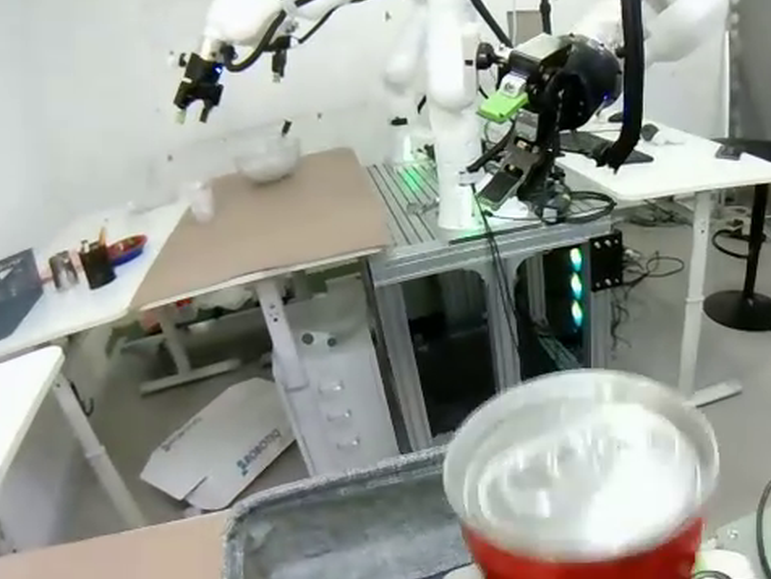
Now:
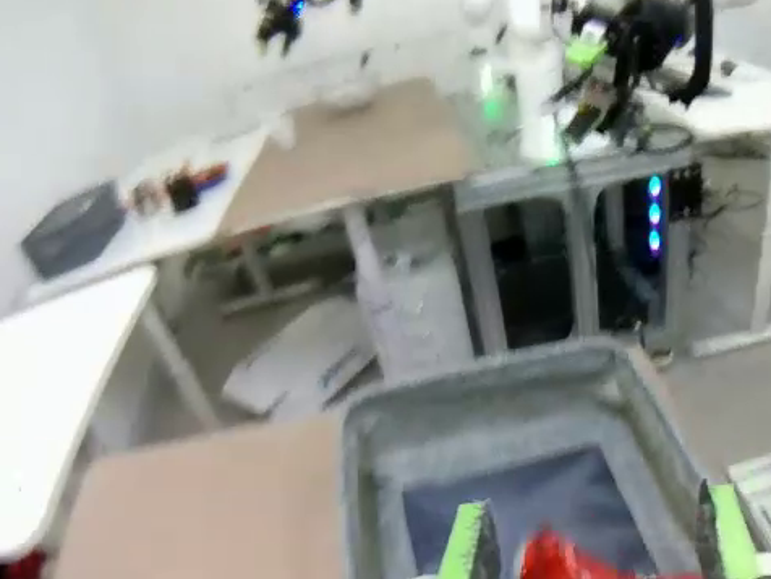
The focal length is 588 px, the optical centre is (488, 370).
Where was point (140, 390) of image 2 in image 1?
[58, 470]
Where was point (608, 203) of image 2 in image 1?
[528, 274]
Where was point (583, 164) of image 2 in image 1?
[503, 234]
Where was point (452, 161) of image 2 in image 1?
[370, 233]
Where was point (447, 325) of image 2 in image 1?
[367, 405]
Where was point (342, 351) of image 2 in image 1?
[262, 433]
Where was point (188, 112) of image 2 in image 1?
[110, 182]
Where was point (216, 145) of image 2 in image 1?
[134, 216]
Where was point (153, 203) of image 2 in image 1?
[68, 276]
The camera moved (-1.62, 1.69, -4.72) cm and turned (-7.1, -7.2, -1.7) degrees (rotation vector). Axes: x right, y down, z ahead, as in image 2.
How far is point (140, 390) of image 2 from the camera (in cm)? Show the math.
In image 1: (58, 470)
Lens distortion: too large to triangulate
Depth by eye ≈ 197.5 cm
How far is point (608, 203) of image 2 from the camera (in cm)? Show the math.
In image 1: (528, 274)
Lens distortion: small
Corrected for the turn = (528, 274) rotated by (7.1, 7.2, 1.7) degrees = (610, 197)
Parallax in y = 197 - 203 = -6 px, too small to triangulate
Depth by eye ≈ 190.2 cm
